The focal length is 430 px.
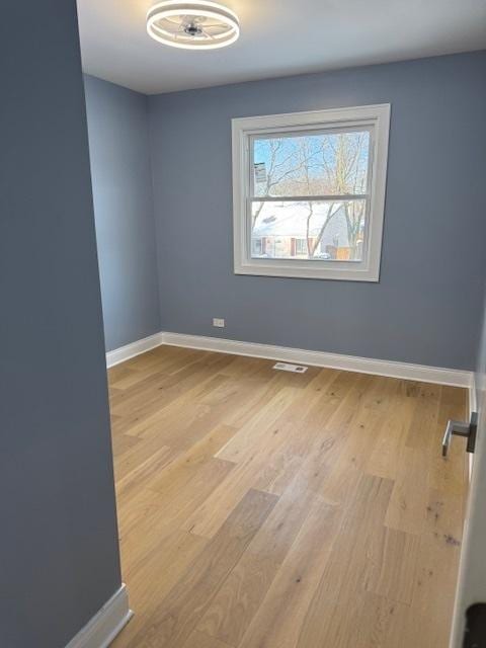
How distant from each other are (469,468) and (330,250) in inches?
82.5

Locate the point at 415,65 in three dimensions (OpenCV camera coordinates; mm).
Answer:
(1261, -1890, 3111)

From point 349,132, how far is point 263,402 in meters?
2.28

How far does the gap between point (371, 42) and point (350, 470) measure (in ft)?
8.84

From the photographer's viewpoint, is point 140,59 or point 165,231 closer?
point 140,59

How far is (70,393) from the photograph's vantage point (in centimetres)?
116

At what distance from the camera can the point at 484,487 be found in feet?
1.31

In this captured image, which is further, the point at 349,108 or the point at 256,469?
the point at 349,108

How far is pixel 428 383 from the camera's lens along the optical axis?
3498 mm

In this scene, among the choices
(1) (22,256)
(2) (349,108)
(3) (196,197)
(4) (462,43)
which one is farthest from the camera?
(3) (196,197)

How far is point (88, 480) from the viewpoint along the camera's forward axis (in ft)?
4.13

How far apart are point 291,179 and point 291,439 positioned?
7.47 feet

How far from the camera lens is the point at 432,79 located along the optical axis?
3.09 meters

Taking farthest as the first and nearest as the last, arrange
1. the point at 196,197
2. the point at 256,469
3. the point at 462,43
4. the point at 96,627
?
the point at 196,197 → the point at 462,43 → the point at 256,469 → the point at 96,627

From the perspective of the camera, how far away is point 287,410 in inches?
119

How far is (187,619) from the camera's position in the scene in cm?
147

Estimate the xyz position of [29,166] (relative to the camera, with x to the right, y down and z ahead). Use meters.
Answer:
(-0.49, -0.36, 0.98)

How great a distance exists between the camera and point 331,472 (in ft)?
7.61

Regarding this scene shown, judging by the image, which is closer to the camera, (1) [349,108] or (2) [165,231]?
(1) [349,108]

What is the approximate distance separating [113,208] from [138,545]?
292 centimetres

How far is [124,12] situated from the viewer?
237 cm

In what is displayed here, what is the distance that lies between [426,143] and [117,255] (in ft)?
8.99

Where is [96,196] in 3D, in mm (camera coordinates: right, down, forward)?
(-1238, -1075, 3604)
